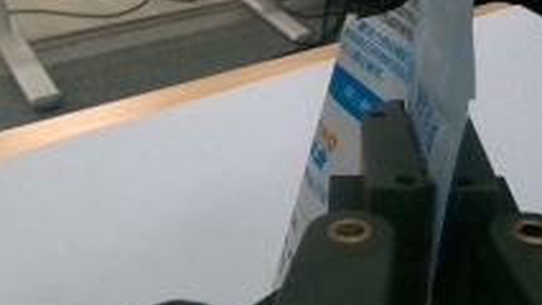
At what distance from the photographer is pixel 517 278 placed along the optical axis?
6.3 cm

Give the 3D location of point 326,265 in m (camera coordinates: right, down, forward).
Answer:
(0.007, 0.014, 0.069)

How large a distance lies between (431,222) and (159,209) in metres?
0.249

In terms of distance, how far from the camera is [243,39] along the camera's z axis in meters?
1.829

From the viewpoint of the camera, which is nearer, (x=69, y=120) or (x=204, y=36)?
(x=69, y=120)

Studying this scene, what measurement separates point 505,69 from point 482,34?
0.068m

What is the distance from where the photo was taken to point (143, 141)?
1.189 ft

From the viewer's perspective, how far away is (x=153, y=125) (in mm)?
375

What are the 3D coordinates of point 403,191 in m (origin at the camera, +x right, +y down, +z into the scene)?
(0.020, 0.006, 0.082)

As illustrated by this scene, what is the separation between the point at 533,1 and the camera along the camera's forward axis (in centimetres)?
144.3

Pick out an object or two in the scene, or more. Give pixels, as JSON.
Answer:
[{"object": "pouch", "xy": [385, 72]}]

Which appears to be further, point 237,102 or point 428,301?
point 237,102

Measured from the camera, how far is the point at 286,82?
42.5 cm

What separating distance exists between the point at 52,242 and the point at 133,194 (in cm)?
4.8

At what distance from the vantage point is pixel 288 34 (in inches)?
72.75

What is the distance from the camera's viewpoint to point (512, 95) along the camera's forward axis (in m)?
0.434

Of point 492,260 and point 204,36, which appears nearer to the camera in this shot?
point 492,260

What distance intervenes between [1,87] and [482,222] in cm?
162.0
